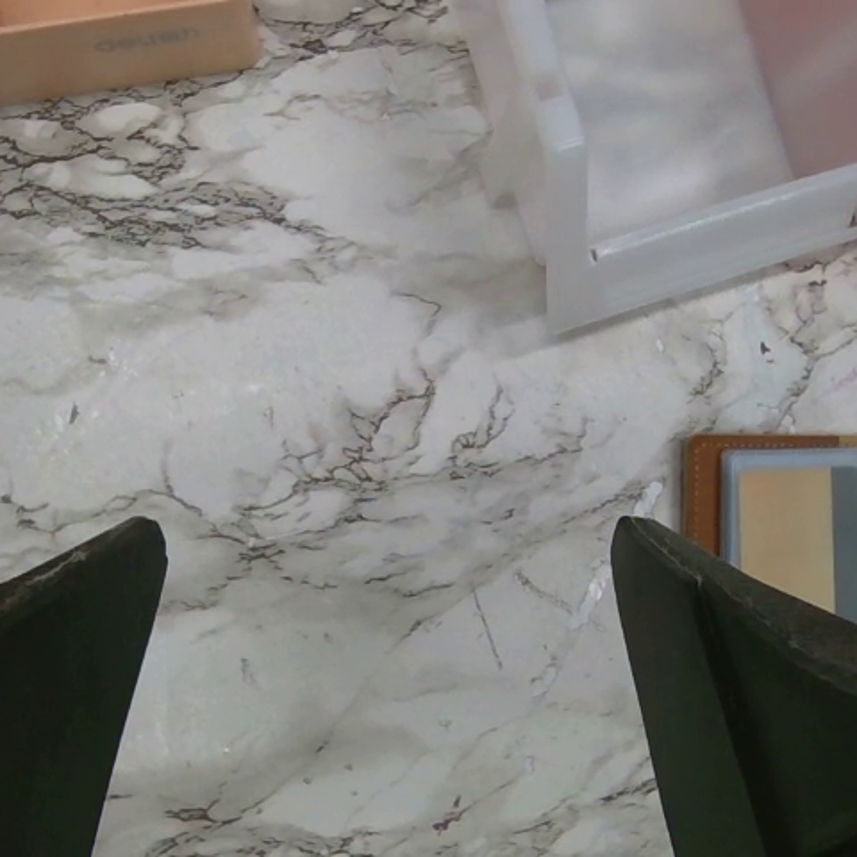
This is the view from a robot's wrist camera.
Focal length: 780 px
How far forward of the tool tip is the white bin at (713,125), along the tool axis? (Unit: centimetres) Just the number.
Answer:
17.7
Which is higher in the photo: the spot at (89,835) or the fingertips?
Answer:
the fingertips
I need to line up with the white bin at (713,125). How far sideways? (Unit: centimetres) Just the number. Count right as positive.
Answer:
10.9
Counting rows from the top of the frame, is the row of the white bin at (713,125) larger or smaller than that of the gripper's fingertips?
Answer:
smaller
